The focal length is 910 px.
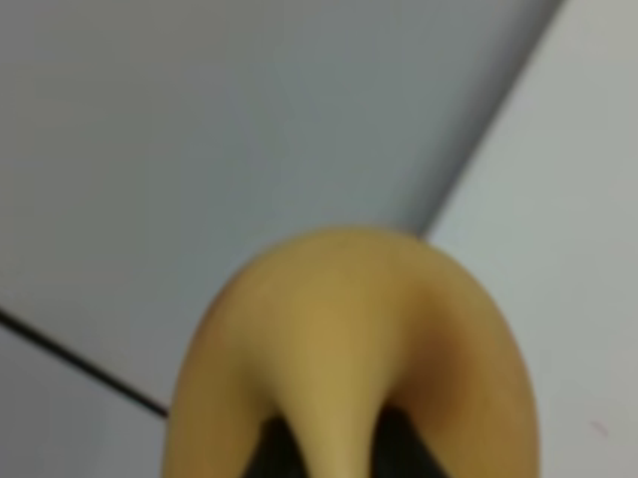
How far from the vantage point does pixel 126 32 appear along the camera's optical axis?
36.0 cm

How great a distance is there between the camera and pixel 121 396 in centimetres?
39.2

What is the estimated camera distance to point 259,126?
1.325 feet

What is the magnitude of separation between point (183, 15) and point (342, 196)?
13.1cm

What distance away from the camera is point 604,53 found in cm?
48.9

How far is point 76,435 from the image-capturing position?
1.255ft

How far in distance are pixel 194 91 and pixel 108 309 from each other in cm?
9.8

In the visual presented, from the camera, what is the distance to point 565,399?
0.405m

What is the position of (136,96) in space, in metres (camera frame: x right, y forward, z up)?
(-0.074, 0.368, 0.058)

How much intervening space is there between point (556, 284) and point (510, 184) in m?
0.065

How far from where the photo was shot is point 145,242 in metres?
0.386

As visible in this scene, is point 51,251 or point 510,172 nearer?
point 51,251

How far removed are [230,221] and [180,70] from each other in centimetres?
7.4

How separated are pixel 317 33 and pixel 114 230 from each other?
0.419 ft

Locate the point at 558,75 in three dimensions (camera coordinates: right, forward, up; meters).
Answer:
(0.130, 0.495, 0.089)

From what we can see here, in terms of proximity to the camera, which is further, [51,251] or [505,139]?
[505,139]

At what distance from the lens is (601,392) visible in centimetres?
40.1

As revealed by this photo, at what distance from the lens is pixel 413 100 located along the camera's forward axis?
1.563ft

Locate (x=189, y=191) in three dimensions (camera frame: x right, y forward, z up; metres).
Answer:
(-0.056, 0.393, 0.020)

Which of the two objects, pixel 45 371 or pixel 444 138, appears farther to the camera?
pixel 444 138

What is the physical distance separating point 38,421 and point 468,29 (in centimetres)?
29.6
